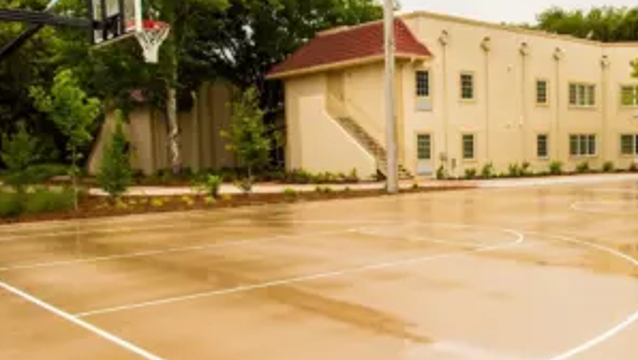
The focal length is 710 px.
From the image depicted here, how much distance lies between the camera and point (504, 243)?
1223 centimetres

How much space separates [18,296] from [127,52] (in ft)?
81.5

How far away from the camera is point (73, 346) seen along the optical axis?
7145 millimetres

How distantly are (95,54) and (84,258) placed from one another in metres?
22.5

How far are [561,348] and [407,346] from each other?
4.48 ft

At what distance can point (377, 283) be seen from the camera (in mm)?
9192

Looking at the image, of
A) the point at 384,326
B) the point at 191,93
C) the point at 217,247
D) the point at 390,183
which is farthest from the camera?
the point at 191,93

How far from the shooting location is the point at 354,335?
6744 mm

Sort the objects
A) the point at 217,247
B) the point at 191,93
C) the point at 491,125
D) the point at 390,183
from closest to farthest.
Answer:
the point at 217,247 < the point at 390,183 < the point at 491,125 < the point at 191,93

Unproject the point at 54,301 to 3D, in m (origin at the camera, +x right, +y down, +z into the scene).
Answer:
(-3.07, 1.49, 9.40)

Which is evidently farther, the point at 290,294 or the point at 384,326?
the point at 290,294

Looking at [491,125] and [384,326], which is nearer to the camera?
[384,326]

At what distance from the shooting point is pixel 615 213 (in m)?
16.4

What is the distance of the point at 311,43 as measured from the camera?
122 feet

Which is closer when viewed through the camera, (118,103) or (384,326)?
(384,326)

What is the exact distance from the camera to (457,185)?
28.0 m

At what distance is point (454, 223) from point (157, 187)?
19.0 meters

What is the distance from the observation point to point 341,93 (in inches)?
1340

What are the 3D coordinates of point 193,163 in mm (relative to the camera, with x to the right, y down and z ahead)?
(-6730, -823, 43127)

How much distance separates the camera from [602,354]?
5.52 m

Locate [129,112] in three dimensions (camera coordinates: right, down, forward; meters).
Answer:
(-9.48, -3.44, 40.65)

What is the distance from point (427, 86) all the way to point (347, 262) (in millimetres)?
22267

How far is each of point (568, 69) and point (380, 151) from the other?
39.6ft
